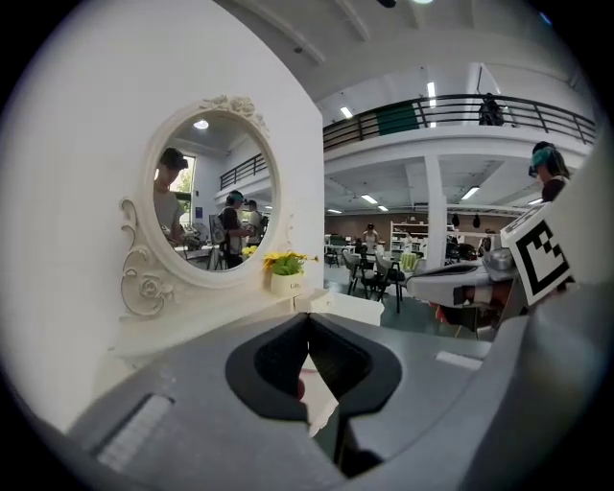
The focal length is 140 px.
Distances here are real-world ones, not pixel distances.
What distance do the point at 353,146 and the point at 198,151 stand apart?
2.963 meters

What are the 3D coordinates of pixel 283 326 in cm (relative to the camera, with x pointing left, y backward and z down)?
(1.4, -8.3, 5.2)

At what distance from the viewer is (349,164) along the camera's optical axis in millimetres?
2639

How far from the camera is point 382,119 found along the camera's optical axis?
218.3cm

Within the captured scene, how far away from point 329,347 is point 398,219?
5.626 meters

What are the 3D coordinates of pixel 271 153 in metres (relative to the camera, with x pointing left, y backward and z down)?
(0.149, -0.551, -0.387)

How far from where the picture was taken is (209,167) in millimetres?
395

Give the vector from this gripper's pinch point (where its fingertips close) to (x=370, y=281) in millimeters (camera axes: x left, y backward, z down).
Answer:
(-1056, -2111, 559)

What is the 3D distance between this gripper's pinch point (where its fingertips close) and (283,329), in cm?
3.7

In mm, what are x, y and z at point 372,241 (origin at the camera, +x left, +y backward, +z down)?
(-1563, -3212, -73)

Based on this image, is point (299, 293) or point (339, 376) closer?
point (339, 376)

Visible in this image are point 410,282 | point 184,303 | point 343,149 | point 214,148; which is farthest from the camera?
point 343,149

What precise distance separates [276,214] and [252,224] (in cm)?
11.4

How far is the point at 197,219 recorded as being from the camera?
1.261 feet

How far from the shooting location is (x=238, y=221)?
51.0 cm

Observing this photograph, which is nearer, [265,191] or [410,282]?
[410,282]

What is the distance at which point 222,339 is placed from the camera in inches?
2.59

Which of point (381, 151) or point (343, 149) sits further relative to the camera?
point (343, 149)

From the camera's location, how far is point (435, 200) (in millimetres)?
1732

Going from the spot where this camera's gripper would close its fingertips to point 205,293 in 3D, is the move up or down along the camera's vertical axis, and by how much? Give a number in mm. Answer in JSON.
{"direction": "down", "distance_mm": 102}

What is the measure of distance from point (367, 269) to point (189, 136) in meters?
2.520

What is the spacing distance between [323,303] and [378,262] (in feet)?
5.818

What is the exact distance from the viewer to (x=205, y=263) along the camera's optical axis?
1.352ft

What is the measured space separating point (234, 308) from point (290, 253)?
0.868ft

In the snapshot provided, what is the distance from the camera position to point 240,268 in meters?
0.498

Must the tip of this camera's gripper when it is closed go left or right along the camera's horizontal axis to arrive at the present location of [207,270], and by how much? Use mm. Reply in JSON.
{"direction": "left", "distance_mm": 322}

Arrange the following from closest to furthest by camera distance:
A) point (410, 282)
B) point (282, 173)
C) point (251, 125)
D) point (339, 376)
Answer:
point (339, 376)
point (410, 282)
point (251, 125)
point (282, 173)
